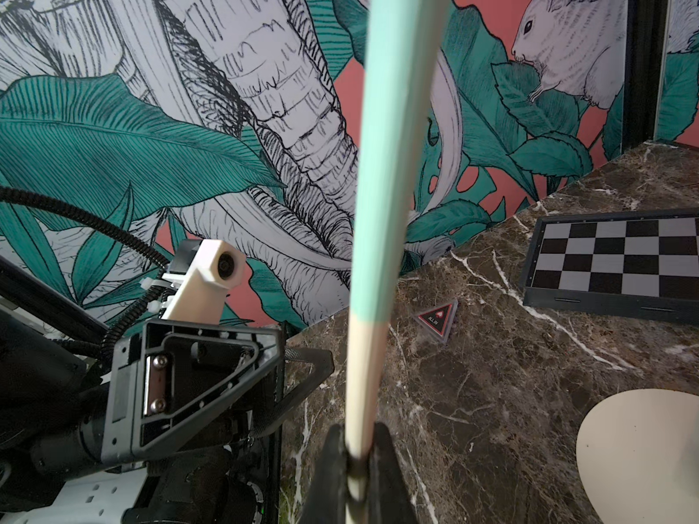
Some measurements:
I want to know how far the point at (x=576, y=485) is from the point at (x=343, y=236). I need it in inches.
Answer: It's about 16.6 inches.
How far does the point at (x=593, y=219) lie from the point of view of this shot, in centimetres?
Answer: It's about 37.8 centimetres away.
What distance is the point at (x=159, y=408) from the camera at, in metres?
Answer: Estimated at 0.149 metres.
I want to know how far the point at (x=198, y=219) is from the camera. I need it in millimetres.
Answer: The camera is 484 millimetres from the point at (x=198, y=219).
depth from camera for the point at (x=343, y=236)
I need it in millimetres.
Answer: Its depth is about 537 millimetres.
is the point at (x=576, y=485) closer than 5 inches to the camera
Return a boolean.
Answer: False
